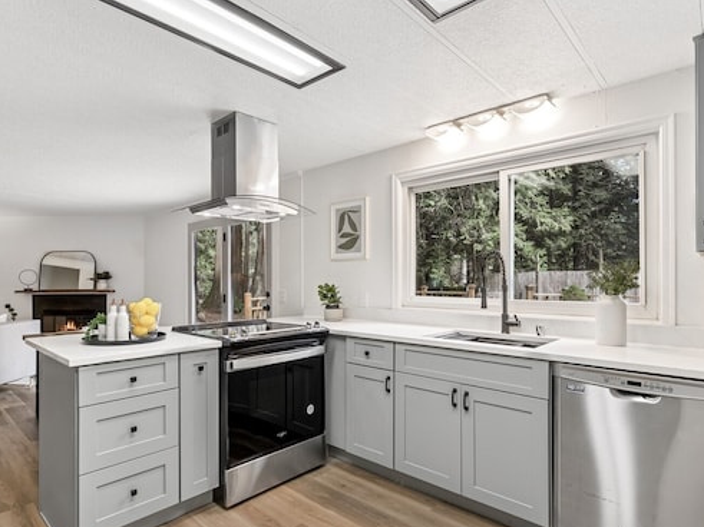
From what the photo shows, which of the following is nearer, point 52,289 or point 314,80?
point 314,80

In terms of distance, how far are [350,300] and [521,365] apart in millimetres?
1783

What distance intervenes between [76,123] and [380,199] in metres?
2.24

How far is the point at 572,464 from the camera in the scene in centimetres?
202

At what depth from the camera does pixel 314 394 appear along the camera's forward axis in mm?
2886

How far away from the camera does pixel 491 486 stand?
7.38 feet

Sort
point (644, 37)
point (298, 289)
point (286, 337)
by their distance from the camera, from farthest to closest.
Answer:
1. point (298, 289)
2. point (286, 337)
3. point (644, 37)

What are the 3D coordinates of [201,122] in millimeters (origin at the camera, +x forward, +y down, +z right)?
(2841, -933, -1001)

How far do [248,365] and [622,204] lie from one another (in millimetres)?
2310

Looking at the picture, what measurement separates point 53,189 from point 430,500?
4.99 m

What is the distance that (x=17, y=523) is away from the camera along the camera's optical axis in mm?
2074

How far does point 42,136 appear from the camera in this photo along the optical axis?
298 centimetres

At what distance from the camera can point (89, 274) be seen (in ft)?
23.3

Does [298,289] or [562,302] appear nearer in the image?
[562,302]

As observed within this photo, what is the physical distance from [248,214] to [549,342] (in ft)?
6.42

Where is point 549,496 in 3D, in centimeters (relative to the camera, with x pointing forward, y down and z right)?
(208, 108, 91)

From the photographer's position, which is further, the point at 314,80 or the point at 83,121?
the point at 83,121

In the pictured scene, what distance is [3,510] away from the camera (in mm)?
2183

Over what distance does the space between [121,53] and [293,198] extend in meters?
2.44

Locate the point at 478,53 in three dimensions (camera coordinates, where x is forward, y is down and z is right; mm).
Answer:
(2104, -977, 580)

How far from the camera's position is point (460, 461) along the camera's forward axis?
2361 millimetres

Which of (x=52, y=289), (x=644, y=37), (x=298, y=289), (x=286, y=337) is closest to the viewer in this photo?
(x=644, y=37)

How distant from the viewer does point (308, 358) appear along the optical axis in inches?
112
